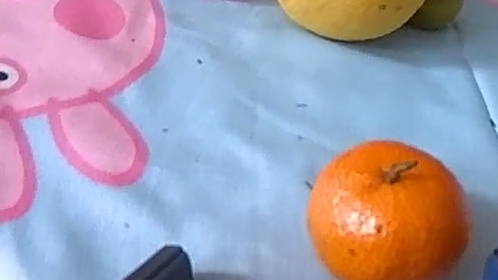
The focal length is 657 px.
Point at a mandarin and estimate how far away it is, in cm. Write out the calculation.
Position in the image: (388, 218)
Edge pixels: (306, 218), (468, 218)
Size in pixels = 468 - 306 = 162 px
Real size ≈ 3.9 cm
Distance = focal length * real size / size in pixels = 657 * 3.9 / 162 = 15.8 cm
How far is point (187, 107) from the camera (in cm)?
20.5
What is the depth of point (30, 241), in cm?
15.3
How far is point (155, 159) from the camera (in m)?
0.185
